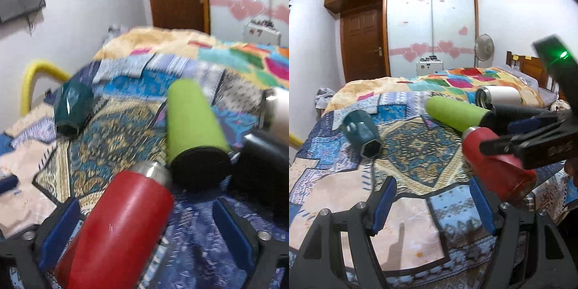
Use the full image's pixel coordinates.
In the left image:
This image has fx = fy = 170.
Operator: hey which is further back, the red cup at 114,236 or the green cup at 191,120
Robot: the green cup
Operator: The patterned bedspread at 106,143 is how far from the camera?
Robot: about 257 mm
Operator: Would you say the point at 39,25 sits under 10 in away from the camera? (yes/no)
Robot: no
